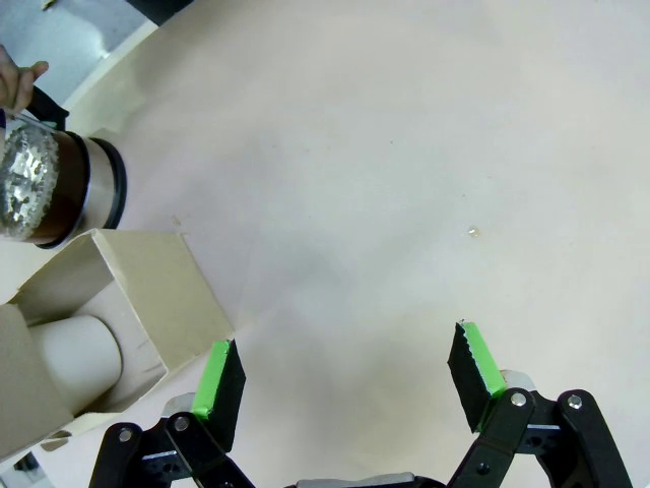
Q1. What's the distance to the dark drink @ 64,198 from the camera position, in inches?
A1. approximately 8.3 in

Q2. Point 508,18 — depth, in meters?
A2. approximately 0.229 m

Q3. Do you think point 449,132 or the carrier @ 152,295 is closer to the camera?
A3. the carrier @ 152,295

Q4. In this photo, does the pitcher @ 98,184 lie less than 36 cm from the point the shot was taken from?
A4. yes

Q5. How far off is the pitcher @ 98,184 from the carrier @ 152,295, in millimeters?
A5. approximately 115 mm

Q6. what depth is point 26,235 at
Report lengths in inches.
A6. approximately 7.7 in

